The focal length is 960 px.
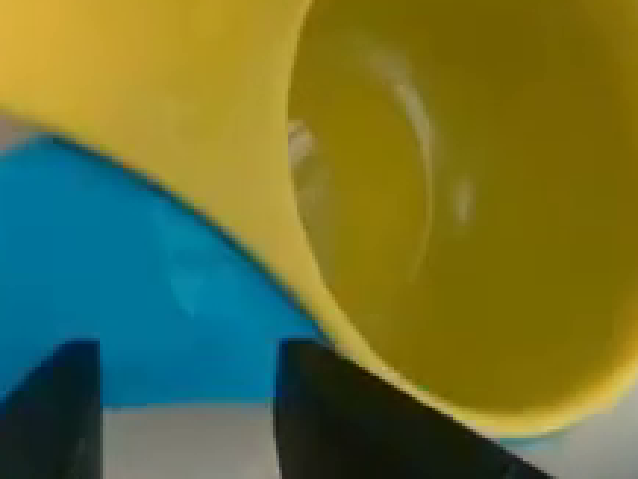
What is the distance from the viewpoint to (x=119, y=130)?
115 mm

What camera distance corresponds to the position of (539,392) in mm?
150

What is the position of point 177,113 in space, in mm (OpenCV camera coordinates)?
(-18, -16, 118)

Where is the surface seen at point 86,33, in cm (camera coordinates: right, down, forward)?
(-2.8, -2.5, 11.4)

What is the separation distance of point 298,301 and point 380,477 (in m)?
0.047

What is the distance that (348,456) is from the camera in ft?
0.285

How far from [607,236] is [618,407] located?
0.295 feet

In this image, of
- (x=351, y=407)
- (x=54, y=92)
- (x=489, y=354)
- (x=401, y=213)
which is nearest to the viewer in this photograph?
(x=351, y=407)

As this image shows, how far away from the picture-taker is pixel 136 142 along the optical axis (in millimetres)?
115

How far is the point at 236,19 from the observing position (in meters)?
0.123

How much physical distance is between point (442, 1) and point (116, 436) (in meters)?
0.094

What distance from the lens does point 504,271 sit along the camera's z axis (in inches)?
6.73

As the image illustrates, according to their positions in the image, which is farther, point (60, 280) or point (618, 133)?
point (618, 133)

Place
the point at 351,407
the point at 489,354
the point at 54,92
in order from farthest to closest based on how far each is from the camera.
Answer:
the point at 489,354 → the point at 54,92 → the point at 351,407

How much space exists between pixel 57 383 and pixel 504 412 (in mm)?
74

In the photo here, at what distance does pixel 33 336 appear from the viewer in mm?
113

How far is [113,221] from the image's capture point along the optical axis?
115 mm

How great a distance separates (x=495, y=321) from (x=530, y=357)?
0.010 m

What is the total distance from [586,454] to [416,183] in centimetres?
8.9

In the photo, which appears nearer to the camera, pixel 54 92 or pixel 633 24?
pixel 54 92

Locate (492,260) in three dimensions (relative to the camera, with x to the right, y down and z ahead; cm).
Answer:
(2.8, 0.3, 17.4)

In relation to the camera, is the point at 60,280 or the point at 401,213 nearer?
the point at 60,280

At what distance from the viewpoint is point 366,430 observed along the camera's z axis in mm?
86
